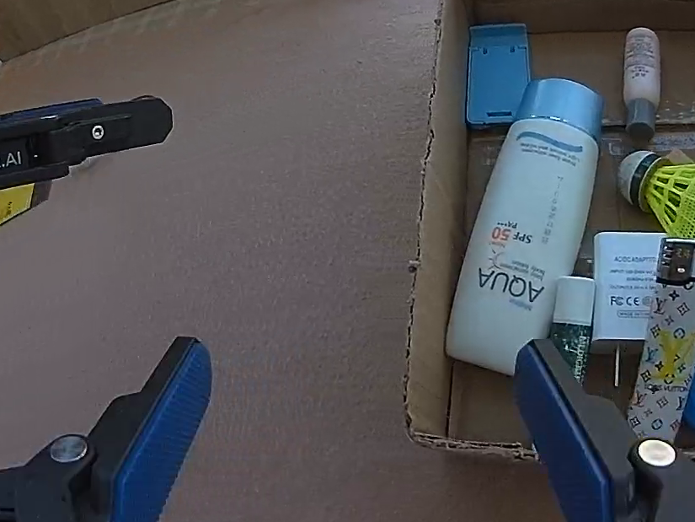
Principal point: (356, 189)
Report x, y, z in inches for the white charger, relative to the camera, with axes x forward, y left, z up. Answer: (7.2, -4.1, -1.2)
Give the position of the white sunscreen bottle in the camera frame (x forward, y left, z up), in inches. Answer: (8.2, -2.7, -0.4)
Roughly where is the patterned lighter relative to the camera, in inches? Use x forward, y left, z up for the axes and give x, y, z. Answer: (6.2, -4.4, -1.9)
